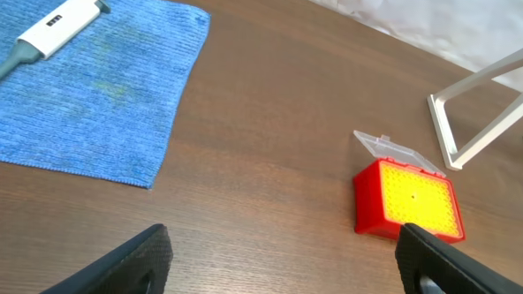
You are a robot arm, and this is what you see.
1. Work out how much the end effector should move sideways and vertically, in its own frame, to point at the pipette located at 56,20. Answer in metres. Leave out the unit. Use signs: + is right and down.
-0.280, -0.046
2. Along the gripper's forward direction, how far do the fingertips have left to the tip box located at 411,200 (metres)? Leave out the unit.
0.216
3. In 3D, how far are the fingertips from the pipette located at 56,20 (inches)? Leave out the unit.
15.6
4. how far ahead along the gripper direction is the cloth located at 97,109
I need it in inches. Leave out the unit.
8.6
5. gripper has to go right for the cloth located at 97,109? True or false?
False
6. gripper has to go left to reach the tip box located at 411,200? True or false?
False
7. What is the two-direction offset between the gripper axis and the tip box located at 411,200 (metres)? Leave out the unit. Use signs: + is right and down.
0.150, 0.152
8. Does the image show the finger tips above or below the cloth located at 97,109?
Below
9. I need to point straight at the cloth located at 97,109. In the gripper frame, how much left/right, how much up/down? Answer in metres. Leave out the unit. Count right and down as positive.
-0.217, 0.042
